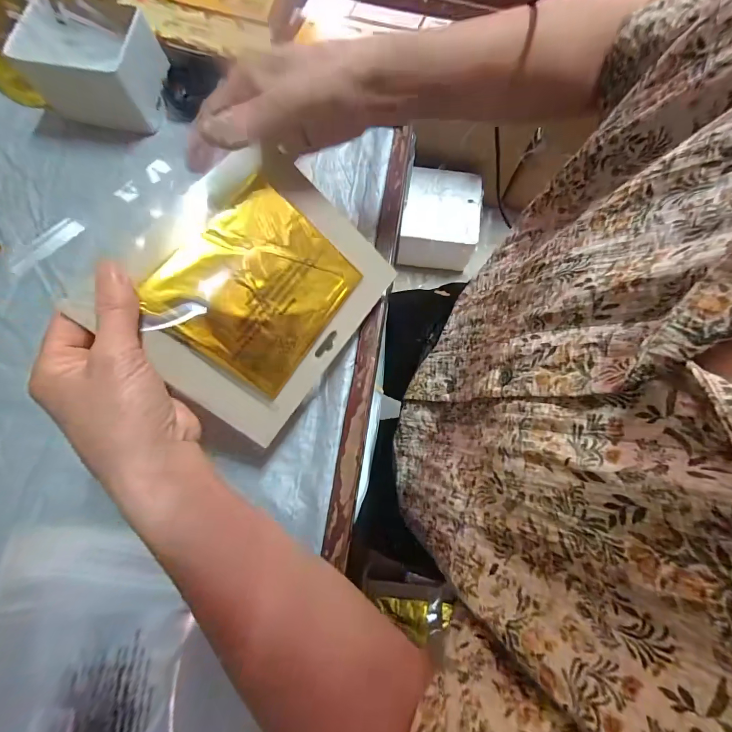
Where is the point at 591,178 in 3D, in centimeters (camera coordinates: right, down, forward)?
(18.0, -15.1, 28.3)

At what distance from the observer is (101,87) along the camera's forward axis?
38.7 cm

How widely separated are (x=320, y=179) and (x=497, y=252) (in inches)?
8.66

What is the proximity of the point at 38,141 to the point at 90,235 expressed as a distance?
0.152 metres

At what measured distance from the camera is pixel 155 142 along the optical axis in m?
0.432

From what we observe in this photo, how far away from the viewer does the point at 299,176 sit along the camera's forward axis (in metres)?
0.304

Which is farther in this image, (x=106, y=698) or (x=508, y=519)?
(x=106, y=698)

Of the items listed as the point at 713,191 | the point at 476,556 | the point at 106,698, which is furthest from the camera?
the point at 106,698

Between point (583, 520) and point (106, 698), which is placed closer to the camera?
point (583, 520)

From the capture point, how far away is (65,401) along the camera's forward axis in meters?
0.220

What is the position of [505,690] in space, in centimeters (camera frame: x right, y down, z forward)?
(7.3, 16.7, 20.1)

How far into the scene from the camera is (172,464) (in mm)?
220

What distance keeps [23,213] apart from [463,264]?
99.9cm

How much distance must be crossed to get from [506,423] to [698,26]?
10.53 inches

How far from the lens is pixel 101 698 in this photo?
31.3 cm

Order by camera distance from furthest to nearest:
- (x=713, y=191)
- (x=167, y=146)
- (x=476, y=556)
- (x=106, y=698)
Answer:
(x=167, y=146) > (x=106, y=698) > (x=476, y=556) > (x=713, y=191)

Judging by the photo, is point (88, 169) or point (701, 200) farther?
point (88, 169)

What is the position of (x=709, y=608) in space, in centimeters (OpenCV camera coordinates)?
(12.6, 8.8, 13.8)

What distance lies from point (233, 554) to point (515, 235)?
0.363 meters

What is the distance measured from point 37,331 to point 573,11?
0.578 metres

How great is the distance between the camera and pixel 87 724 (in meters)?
0.311

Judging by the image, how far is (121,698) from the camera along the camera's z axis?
1.027ft

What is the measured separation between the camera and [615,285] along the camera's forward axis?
200mm
